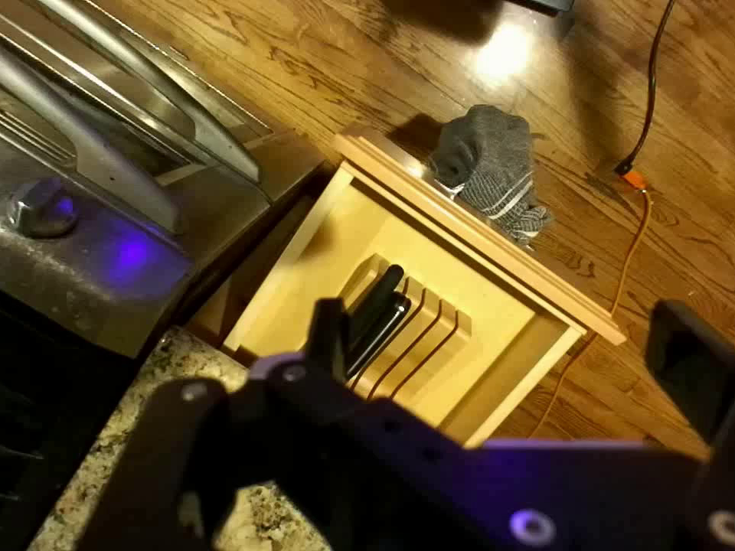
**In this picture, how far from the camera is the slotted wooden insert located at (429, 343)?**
60.6 cm.

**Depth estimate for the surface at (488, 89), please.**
122.5 cm.

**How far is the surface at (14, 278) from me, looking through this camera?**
46.2 cm.

